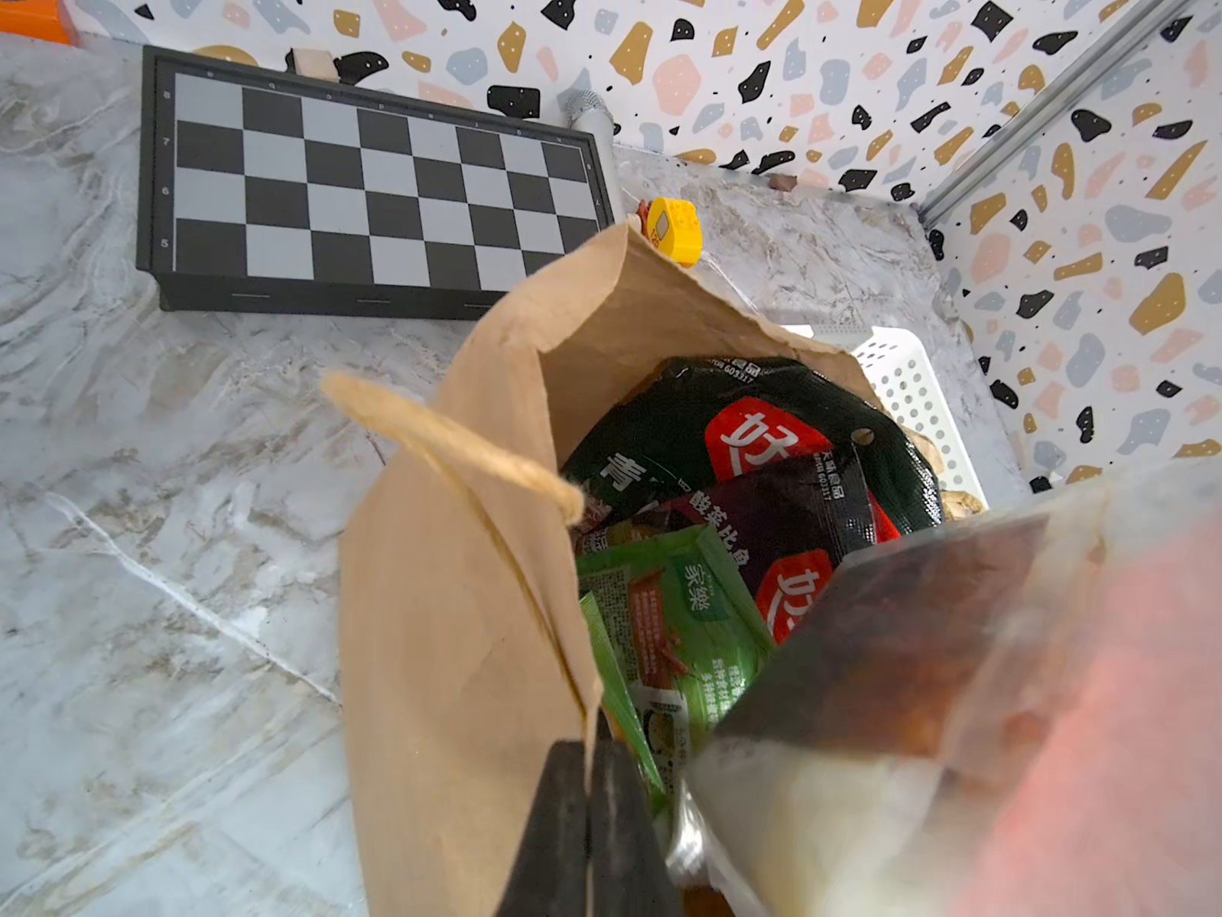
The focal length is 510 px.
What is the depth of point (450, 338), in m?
0.43
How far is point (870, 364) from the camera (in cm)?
55.5
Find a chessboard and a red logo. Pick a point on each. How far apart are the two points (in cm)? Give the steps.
Chessboard: pixel (324, 198), depth ≈ 37.8 cm
Red logo: pixel (752, 434), depth ≈ 23.4 cm
Offset across the image ≈ 32.2 cm
Depth offset = 37.8 - 23.4 = 14.4 cm
Distance = sqrt(offset across the image^2 + depth offset^2) = sqrt(32.2^2 + 14.4^2) = 35.3 cm
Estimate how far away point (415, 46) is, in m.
0.47
